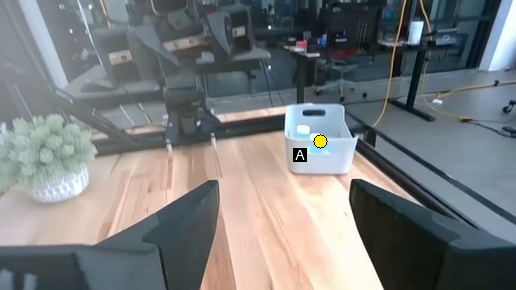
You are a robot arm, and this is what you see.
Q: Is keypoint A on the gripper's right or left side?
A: right
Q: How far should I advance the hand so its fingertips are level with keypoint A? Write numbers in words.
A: fourteen inches
